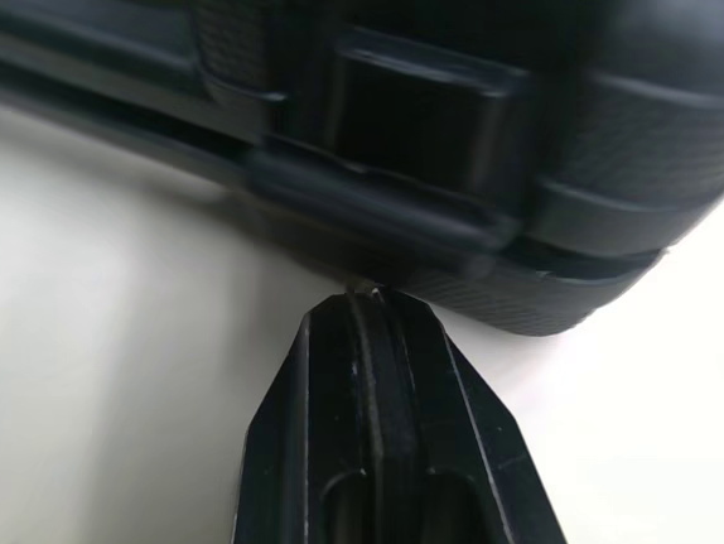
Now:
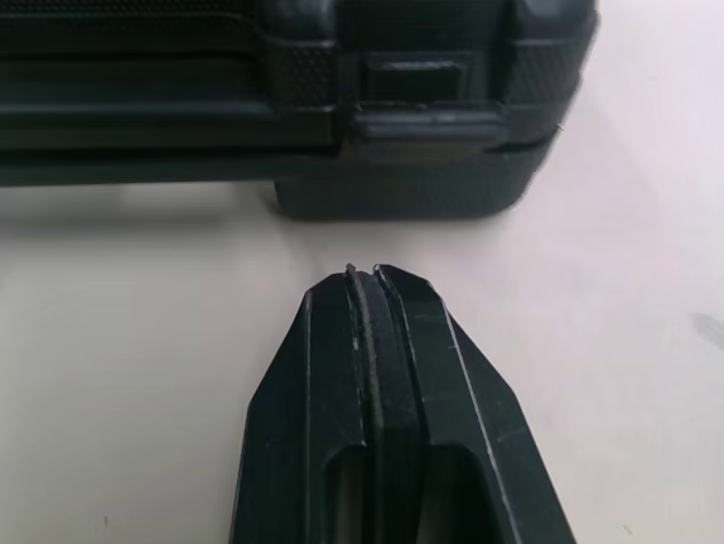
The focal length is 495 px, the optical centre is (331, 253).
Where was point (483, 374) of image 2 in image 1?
on the gripper
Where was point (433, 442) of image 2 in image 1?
on the gripper
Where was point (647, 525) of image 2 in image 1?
out of view
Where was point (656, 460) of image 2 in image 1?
out of view
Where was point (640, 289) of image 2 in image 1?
out of view
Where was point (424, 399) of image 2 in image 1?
on the gripper
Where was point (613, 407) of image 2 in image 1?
out of view
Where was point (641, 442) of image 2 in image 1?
out of view
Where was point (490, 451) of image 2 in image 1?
on the gripper
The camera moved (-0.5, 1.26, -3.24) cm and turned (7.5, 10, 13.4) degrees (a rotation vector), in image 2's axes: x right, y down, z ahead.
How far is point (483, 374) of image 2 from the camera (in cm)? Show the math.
Match in image 1: it moves with the camera, so can't triangulate
Depth by eye ≈ 6.4 cm
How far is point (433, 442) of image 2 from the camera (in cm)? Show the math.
Match in image 1: it moves with the camera, so can't triangulate
Depth by eye ≈ 5.5 cm
